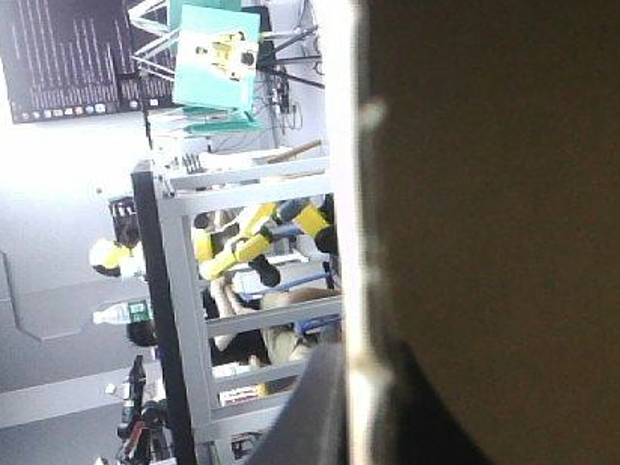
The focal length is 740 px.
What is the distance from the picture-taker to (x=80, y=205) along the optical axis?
6.226 meters

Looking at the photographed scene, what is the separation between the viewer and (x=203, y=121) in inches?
141.22

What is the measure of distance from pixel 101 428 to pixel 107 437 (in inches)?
6.30

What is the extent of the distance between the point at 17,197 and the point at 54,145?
516mm

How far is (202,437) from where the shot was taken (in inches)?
75.55

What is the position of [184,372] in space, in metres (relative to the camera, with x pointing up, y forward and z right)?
(-0.347, 1.891, -0.310)

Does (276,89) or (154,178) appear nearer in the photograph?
(154,178)

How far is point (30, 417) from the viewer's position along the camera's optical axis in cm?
620.2

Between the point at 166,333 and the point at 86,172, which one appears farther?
the point at 86,172

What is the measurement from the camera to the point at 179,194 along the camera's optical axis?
6.145 feet

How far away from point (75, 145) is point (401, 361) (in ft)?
20.783

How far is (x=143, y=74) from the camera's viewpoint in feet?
11.908

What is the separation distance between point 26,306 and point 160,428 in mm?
4652

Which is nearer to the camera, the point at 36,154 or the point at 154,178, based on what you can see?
the point at 154,178

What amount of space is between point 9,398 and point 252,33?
4.353m

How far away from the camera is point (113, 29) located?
5953 millimetres

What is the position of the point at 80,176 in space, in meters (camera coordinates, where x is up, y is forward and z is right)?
(0.457, 6.175, -1.853)

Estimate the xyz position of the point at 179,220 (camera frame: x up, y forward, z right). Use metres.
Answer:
(0.031, 1.877, -0.323)

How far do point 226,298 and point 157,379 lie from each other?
5.367 ft

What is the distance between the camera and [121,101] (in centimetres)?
608.4

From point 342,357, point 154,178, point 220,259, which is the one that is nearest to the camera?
point 342,357

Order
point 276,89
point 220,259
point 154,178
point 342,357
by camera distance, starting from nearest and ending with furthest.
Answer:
1. point 342,357
2. point 154,178
3. point 220,259
4. point 276,89

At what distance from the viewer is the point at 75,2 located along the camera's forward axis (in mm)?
5886
